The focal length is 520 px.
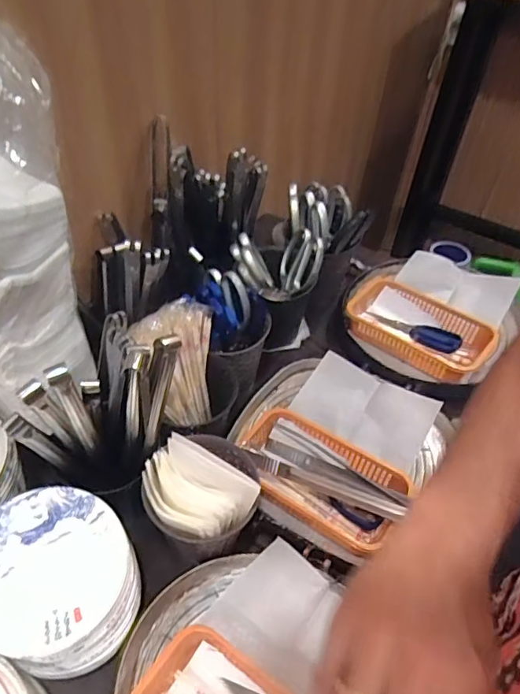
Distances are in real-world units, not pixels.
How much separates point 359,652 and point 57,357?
475 mm

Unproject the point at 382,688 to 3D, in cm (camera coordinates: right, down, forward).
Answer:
(6.1, 17.1, 25.0)

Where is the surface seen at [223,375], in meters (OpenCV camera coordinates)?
(-0.056, 0.044, 0.756)

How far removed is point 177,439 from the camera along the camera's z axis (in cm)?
55.8

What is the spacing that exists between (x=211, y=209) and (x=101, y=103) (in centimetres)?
21.7

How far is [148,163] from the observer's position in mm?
824

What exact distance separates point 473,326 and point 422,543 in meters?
0.654

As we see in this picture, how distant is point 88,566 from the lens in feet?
1.717

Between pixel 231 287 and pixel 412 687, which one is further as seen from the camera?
pixel 231 287

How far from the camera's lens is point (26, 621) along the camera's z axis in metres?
0.477

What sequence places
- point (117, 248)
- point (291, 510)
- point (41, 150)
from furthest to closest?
point (117, 248), point (291, 510), point (41, 150)

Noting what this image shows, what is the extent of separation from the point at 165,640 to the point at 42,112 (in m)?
0.570

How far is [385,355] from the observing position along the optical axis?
87.5 centimetres

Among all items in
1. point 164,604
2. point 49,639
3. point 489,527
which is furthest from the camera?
point 164,604

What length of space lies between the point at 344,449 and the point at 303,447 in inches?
2.26

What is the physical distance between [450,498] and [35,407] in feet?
1.313

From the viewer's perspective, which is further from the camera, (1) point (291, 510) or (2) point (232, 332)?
(2) point (232, 332)

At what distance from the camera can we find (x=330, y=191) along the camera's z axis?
2.988 feet

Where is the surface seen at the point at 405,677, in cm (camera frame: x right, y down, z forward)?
(7.2, 16.4, 25.0)

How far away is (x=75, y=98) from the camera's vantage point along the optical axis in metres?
0.698

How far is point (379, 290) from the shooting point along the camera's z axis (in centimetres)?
96.0

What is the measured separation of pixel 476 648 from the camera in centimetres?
25.6

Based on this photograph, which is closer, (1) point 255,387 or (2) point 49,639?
(2) point 49,639
